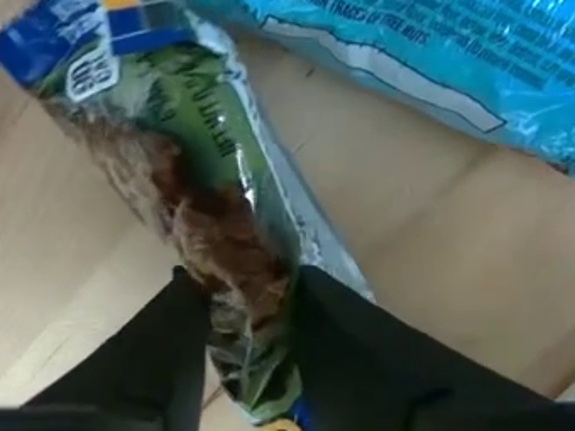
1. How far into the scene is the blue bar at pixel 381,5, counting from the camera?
Approximately 8.6 centimeters.
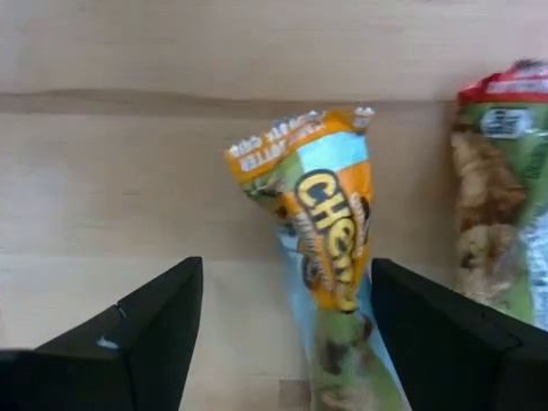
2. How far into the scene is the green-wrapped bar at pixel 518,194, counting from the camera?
Approximately 9.9 centimeters.
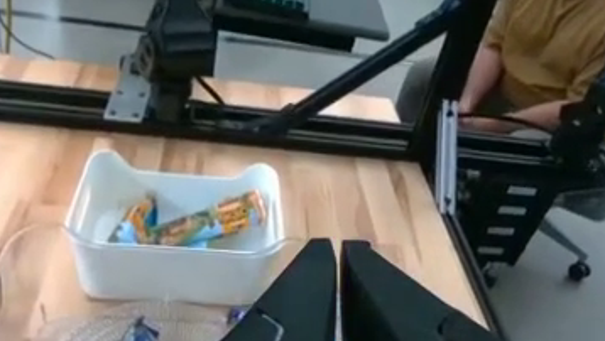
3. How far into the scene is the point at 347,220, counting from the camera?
Approximately 67.0 centimeters.
